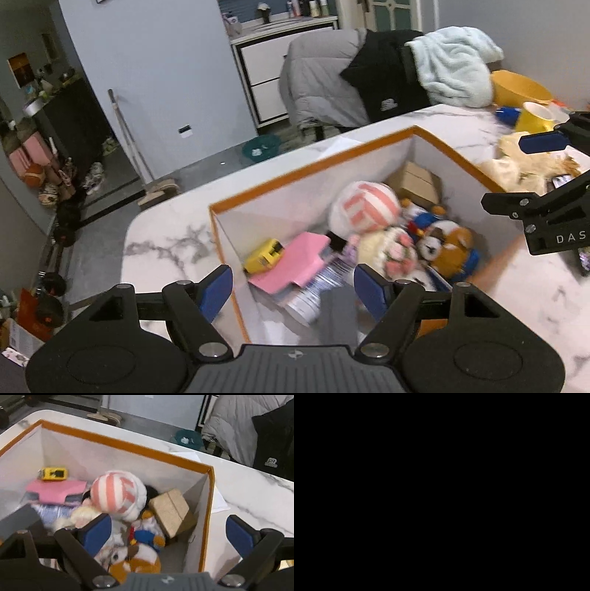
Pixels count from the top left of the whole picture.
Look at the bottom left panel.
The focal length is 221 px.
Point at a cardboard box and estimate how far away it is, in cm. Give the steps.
Pixel: (172, 509)
Endpoints: (160, 493), (183, 532)
Span in pixels = sqrt((183 - 160)^2 + (532 - 493)^2) = 45 px
True span ≈ 6.0 cm
Depth = focal length * true span / span in pixels = 221 * 6.0 / 45 = 29.5 cm
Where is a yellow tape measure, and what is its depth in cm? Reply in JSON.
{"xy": [53, 473], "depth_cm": 33.1}
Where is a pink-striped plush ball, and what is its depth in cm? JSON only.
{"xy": [119, 492], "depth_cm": 25.6}
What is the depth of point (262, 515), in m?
0.41
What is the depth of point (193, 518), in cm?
29.0
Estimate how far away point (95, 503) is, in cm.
25.6
